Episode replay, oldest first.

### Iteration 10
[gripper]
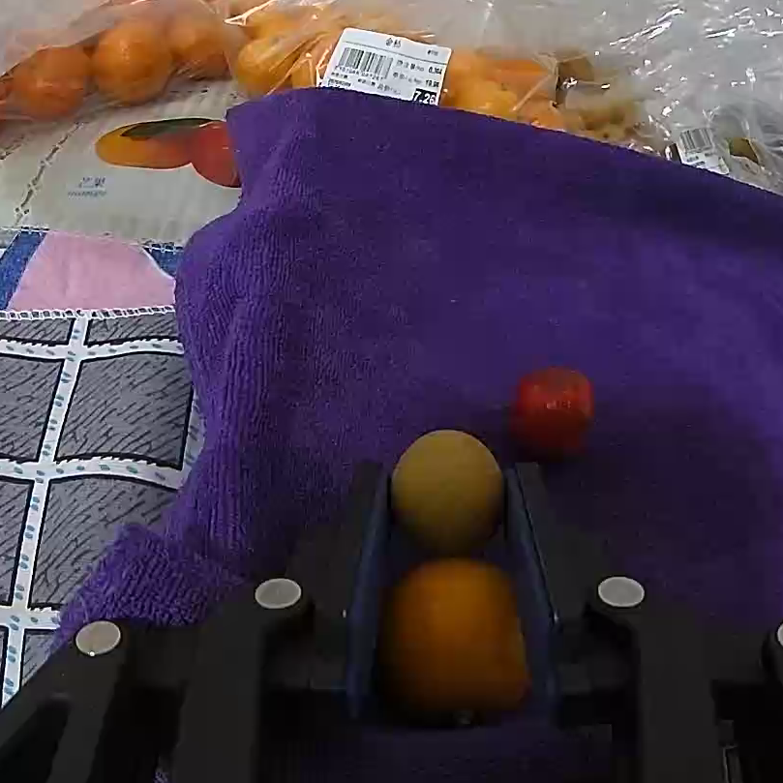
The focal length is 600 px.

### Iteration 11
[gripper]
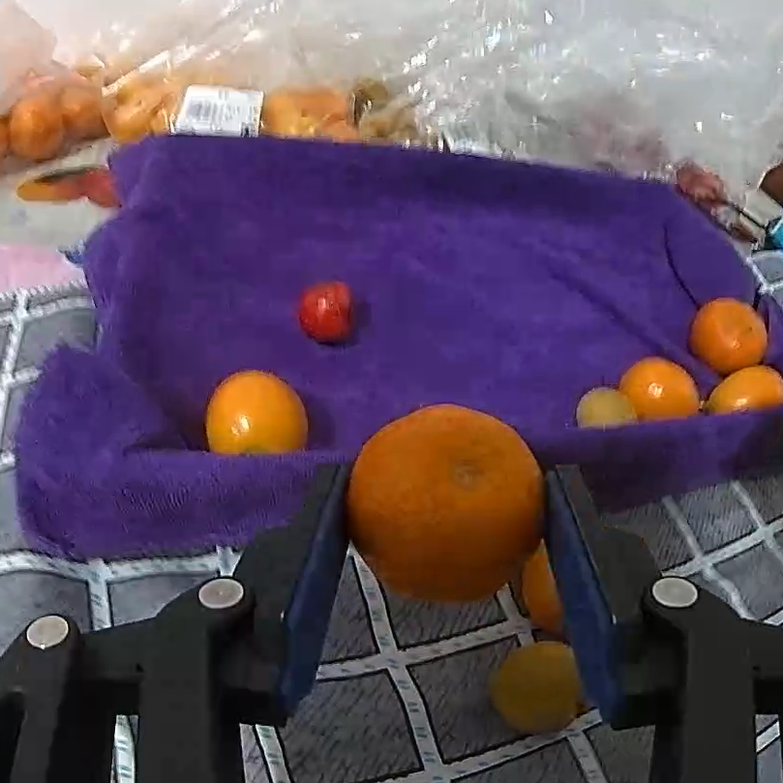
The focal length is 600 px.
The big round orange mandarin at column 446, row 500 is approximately 1.4 inches in width.
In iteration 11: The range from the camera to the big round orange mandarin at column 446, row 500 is 4.0 inches.
